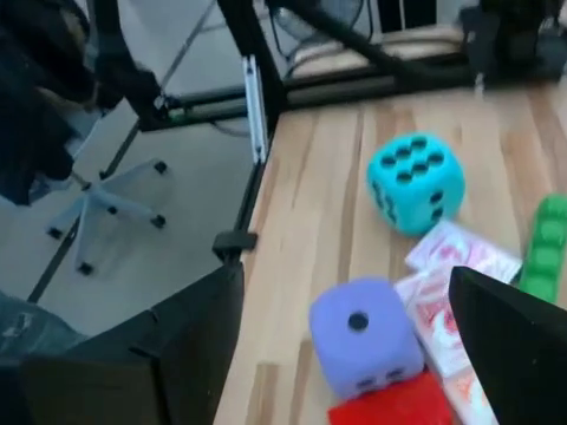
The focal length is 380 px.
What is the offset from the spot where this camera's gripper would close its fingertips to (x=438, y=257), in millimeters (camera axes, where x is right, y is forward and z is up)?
(139, 270, -27)

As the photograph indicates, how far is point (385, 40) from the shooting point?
67.1cm

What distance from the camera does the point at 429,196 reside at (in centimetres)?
37.4

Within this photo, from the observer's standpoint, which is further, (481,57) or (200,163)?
(200,163)

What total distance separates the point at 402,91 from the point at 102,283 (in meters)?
1.531

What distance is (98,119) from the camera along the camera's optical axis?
1576mm

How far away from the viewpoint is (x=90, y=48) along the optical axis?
602 mm

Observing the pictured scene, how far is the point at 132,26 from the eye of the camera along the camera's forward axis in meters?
3.484

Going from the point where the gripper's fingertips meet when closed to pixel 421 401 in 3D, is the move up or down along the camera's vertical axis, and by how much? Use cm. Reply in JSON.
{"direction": "down", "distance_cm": 13.4}

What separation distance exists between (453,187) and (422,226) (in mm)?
53

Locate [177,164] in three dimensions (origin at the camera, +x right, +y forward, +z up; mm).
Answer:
(-539, 2026, 246)

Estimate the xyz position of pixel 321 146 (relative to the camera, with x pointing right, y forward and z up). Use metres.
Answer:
(0.057, 0.563, 0.096)

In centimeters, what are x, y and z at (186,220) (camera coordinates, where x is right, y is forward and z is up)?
(-43.0, 174.9, -3.4)

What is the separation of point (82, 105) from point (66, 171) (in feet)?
0.789

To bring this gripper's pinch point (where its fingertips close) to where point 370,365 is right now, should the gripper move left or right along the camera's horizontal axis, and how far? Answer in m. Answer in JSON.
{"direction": "right", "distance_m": 0.047}

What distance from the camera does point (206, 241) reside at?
1.633m

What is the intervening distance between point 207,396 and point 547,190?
448mm

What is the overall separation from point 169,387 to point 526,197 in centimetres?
44.8

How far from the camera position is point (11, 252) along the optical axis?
6.494 ft

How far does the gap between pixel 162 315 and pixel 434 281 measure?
0.322 metres

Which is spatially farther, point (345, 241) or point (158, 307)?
point (345, 241)

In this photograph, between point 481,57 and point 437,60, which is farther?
point 437,60

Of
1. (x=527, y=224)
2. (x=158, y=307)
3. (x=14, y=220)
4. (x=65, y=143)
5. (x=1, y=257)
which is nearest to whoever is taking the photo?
(x=158, y=307)

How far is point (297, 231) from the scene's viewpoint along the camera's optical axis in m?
0.483

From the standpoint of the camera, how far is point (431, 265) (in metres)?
0.376

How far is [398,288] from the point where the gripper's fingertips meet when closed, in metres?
0.269

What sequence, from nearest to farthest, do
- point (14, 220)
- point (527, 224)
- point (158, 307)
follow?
1. point (158, 307)
2. point (527, 224)
3. point (14, 220)
